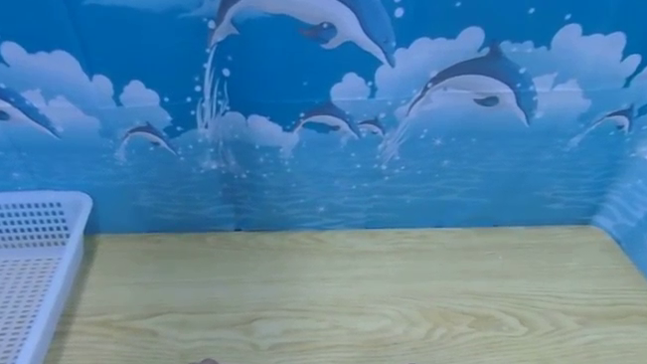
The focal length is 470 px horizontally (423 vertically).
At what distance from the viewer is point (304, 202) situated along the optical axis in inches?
27.16

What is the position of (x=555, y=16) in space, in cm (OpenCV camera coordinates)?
(23.2, -18.3, 52.8)

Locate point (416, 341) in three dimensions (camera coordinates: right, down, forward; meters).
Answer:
(0.113, 0.218, 0.579)

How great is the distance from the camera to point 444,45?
1.763 feet

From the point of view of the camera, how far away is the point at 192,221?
0.710m

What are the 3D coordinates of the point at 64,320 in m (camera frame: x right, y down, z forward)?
(-0.335, 0.198, 0.565)

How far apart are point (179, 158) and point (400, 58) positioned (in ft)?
0.984

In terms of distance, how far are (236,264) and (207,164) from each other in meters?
0.166

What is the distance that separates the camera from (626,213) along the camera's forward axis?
74.9 cm

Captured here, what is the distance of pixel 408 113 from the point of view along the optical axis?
0.592m

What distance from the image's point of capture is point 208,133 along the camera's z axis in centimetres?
59.5

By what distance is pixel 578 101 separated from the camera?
60.8cm

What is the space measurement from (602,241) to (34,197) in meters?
0.854

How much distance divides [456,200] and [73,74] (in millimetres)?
545

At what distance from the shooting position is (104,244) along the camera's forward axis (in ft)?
2.270

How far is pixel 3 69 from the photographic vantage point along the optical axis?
0.503 metres
